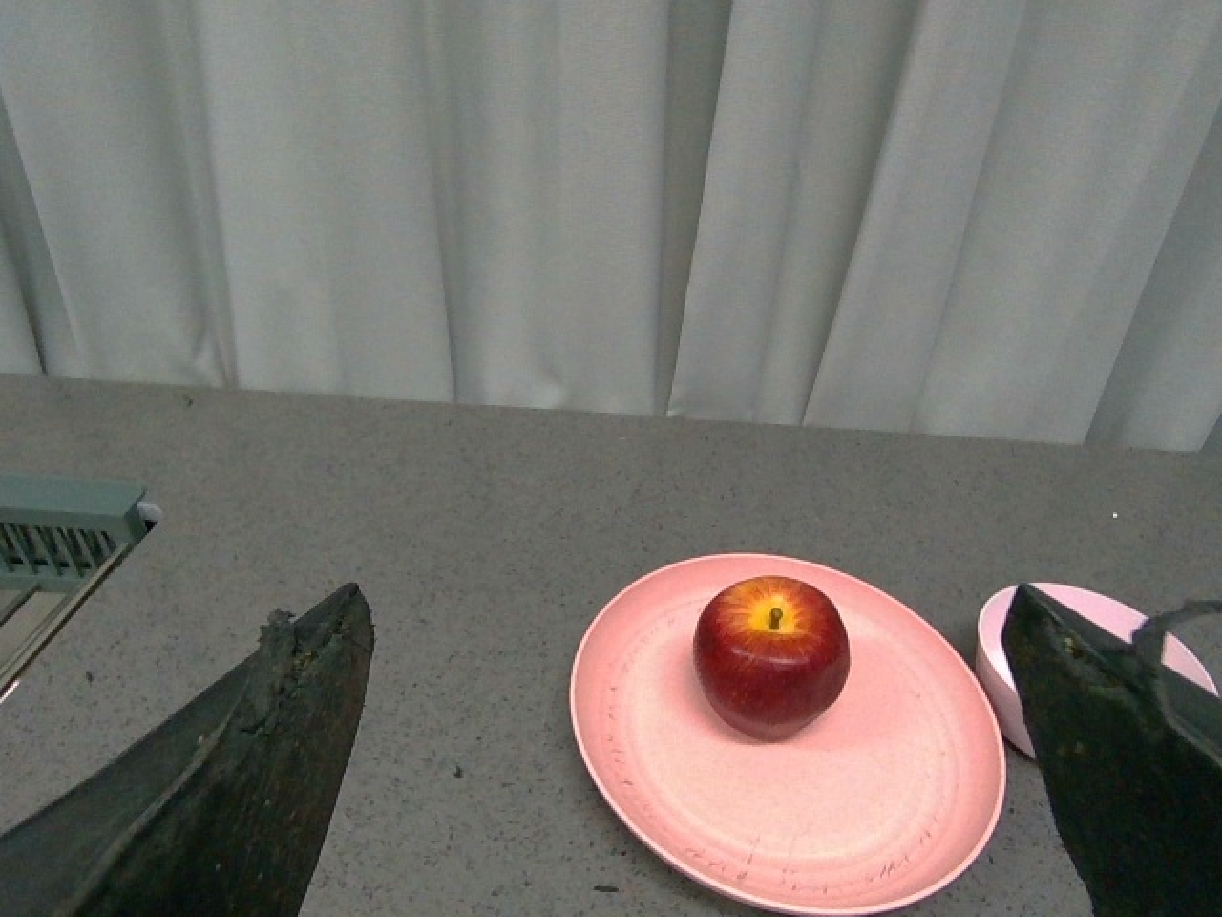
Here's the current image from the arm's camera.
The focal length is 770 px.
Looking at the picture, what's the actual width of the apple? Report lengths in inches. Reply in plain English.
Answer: 3.0in
